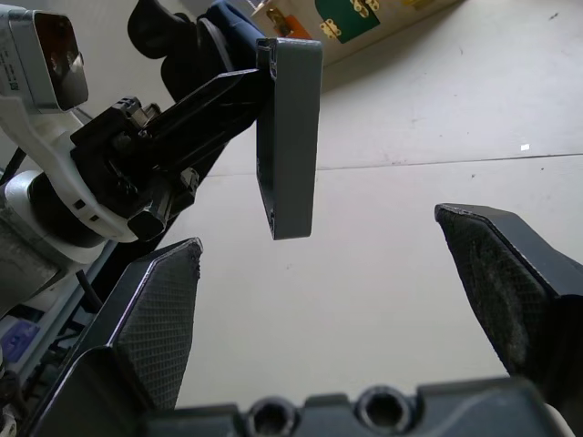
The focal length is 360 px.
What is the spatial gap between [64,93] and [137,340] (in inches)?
5.32

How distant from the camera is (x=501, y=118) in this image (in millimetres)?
270

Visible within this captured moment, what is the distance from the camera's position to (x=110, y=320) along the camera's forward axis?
0.215 feet

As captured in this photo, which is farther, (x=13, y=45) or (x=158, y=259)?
(x=13, y=45)

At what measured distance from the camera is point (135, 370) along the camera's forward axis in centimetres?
6.5

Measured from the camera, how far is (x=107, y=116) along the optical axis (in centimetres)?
16.0

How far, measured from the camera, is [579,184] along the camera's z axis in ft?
0.660

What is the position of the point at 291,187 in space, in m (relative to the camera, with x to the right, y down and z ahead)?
(-0.001, -0.012, 0.140)

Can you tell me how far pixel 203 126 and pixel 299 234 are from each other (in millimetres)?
67

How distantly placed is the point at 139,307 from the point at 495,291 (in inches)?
2.87

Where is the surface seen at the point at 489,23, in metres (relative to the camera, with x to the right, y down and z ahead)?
(0.203, -0.200, 0.359)

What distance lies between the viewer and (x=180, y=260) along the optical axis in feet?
0.302

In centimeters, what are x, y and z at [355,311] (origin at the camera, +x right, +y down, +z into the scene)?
(4.5, 6.7, 25.2)

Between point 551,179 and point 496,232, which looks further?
point 551,179

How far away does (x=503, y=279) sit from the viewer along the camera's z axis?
2.80 inches

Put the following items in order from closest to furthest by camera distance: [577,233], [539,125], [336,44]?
[577,233] < [539,125] < [336,44]

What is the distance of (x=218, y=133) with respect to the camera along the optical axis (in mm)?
165

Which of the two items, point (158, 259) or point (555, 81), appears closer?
point (158, 259)

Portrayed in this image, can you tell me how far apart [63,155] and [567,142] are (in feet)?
0.937

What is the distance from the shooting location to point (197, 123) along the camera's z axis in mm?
161

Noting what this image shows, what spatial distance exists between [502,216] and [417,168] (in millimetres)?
232

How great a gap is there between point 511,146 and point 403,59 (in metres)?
0.232

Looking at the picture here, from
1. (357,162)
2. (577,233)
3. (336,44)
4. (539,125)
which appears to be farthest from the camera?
(336,44)
